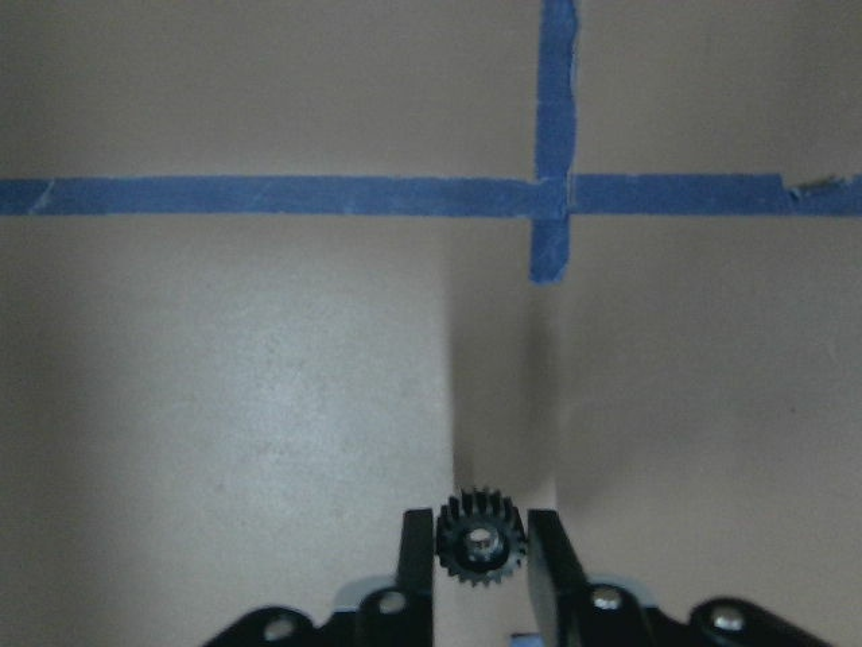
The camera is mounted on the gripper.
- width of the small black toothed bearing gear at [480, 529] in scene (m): 0.021
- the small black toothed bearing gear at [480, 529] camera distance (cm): 15.0
